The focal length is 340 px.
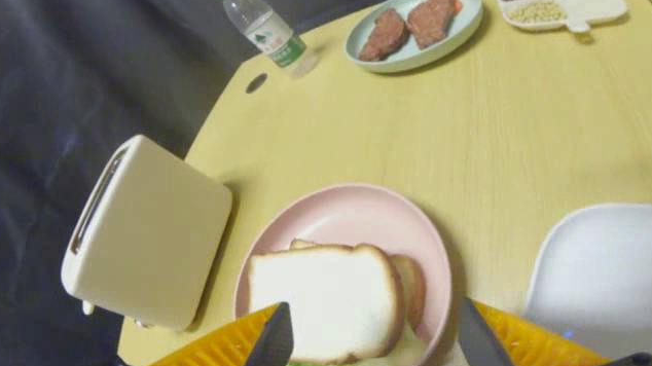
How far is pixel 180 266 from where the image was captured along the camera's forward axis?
0.358m

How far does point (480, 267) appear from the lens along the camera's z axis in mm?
215

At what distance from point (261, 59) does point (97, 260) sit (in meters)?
0.630

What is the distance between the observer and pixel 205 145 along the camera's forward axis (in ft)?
2.101

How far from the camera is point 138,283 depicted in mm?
317

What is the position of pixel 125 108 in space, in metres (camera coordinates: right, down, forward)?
(-0.533, -0.216, 0.752)

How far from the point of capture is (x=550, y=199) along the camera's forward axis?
0.206 metres

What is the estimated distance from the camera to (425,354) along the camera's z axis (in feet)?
0.588

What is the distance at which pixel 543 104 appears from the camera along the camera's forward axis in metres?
0.250

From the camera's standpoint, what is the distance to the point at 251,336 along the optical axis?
11.3 centimetres

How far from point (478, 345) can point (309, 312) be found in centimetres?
15.7

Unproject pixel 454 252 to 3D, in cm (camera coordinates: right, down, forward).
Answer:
(9.5, 6.1, 23.5)

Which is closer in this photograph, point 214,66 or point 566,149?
point 566,149

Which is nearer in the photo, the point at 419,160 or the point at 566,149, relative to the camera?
the point at 566,149

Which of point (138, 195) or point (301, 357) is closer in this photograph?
point (301, 357)

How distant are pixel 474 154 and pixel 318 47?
1.402 ft

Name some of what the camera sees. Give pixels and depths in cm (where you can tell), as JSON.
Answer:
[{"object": "cream toaster", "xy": [150, 233], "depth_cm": 33.8}, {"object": "water bottle", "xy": [263, 29]}, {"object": "pink plate", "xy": [340, 209], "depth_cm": 30.5}, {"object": "white bread slice", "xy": [325, 302], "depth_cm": 23.4}, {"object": "white tray", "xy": [623, 276], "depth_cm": 14.1}]

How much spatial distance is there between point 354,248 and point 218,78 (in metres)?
0.843
